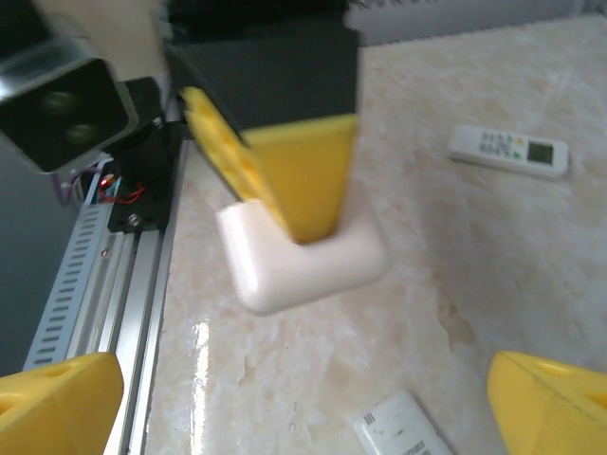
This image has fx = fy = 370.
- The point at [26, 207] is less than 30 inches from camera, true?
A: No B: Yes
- B: Yes
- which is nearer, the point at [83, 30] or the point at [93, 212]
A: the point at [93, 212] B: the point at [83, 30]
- B: the point at [83, 30]
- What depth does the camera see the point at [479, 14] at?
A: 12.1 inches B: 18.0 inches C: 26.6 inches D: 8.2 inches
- C: 26.6 inches
